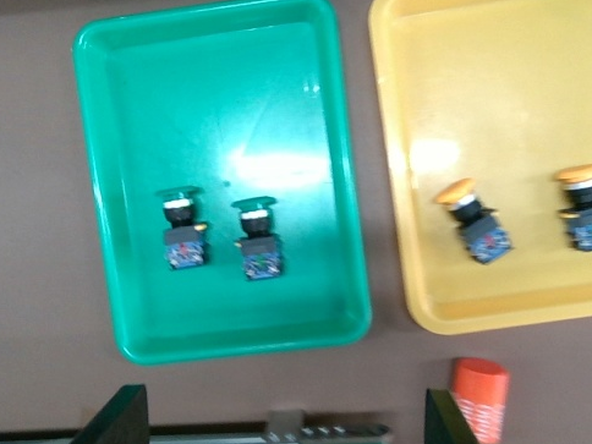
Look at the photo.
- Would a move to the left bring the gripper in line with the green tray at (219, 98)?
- Yes.
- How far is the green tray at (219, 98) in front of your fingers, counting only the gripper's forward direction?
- Around 32.7 centimeters.
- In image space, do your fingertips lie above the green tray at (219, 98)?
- No.
